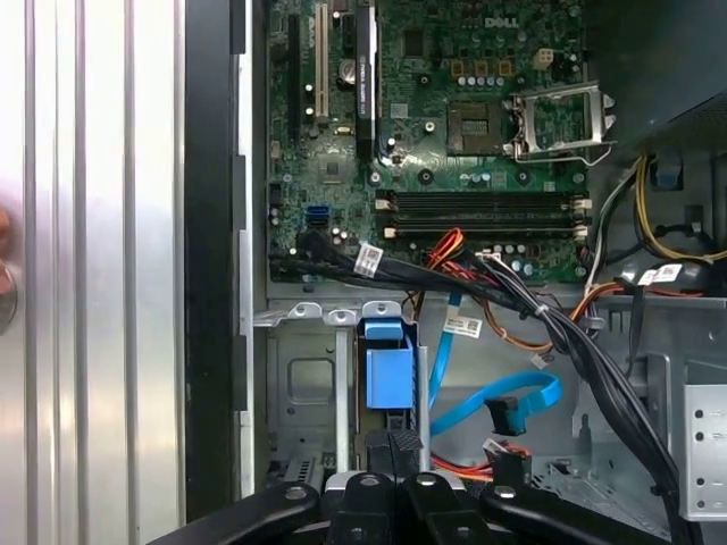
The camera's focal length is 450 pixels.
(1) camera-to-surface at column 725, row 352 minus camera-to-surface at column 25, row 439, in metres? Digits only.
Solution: -0.136
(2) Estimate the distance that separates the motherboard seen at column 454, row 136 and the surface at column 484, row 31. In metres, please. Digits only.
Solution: 0.087
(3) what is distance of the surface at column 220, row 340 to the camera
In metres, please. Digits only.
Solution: 0.183
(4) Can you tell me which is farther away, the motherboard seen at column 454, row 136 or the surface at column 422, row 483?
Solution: motherboard seen at column 454, row 136
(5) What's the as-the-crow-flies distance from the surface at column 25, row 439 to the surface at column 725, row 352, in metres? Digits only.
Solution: 0.473
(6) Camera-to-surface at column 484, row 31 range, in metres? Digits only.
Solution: 0.347
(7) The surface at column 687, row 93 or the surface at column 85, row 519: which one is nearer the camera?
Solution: surface at column 687, row 93
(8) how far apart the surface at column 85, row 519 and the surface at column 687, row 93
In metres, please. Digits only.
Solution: 0.509
